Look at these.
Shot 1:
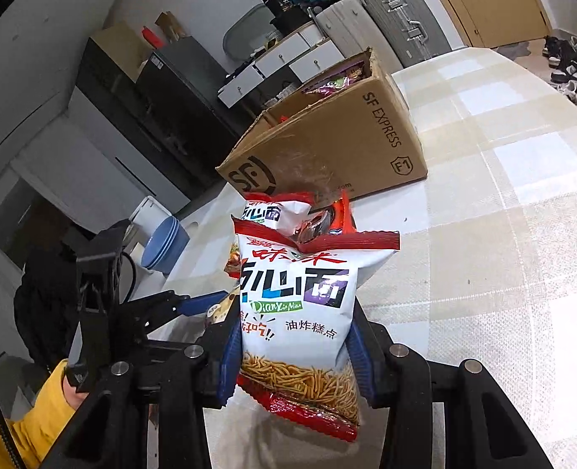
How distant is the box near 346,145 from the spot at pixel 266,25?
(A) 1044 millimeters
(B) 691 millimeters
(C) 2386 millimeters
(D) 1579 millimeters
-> (C)
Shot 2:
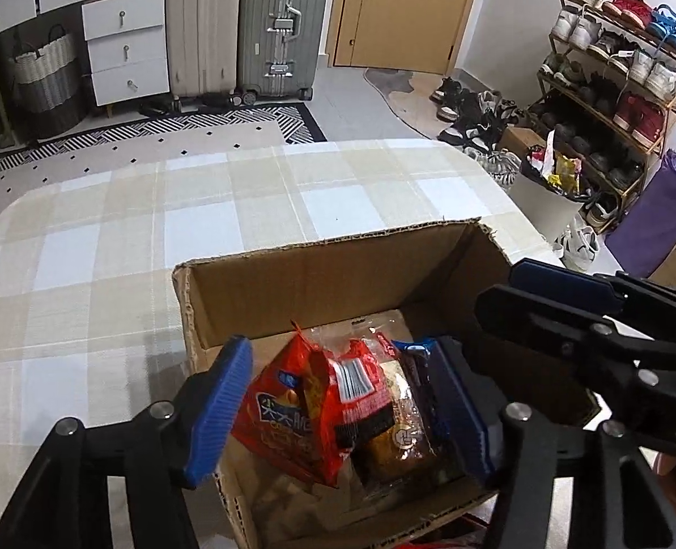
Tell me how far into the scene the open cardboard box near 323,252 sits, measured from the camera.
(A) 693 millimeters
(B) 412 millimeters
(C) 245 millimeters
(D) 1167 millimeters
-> (C)
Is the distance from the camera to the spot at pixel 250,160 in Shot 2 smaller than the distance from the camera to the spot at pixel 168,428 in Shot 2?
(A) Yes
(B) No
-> (B)
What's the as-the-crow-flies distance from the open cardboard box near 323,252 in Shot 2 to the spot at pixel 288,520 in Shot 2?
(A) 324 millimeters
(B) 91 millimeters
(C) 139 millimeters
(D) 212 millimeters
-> (D)
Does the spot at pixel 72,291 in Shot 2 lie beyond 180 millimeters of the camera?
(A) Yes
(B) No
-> (A)
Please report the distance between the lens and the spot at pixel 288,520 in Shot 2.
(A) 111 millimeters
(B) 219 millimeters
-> (B)
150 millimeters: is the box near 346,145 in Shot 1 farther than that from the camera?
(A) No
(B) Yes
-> (B)
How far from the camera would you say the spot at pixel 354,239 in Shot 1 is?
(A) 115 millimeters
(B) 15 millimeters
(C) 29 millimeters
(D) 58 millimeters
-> (A)
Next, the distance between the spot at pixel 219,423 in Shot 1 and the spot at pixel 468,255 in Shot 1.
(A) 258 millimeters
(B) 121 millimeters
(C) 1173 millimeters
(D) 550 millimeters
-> (A)
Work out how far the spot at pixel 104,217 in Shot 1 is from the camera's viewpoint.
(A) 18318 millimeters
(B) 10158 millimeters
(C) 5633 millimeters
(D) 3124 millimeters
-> (D)
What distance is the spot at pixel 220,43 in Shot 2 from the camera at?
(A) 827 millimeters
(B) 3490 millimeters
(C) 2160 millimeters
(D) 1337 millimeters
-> (D)
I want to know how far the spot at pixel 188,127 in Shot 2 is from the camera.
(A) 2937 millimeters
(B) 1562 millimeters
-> (B)
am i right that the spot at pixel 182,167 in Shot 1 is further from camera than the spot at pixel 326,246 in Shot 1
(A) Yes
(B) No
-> (A)
